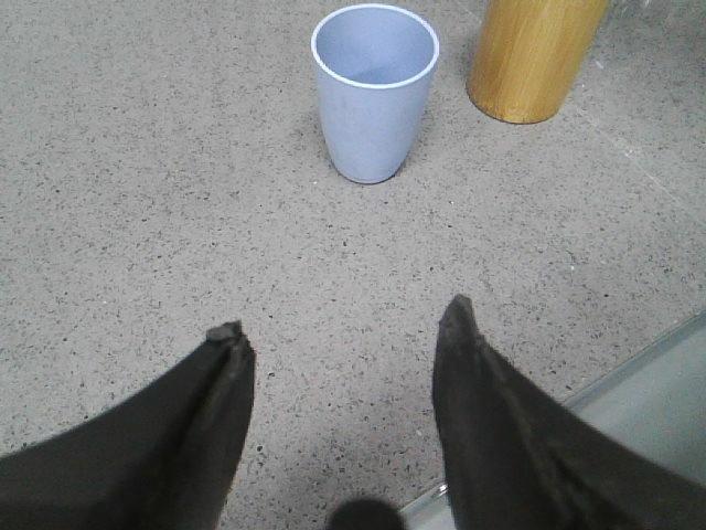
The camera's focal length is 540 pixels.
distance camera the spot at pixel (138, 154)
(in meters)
0.419 m.

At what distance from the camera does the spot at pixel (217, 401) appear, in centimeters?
9.1 cm.

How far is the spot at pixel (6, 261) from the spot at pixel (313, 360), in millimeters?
219 mm.

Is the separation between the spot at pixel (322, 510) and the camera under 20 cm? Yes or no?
No.

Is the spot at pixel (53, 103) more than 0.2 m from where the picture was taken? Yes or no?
Yes.

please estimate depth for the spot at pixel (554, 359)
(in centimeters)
33.4 cm.

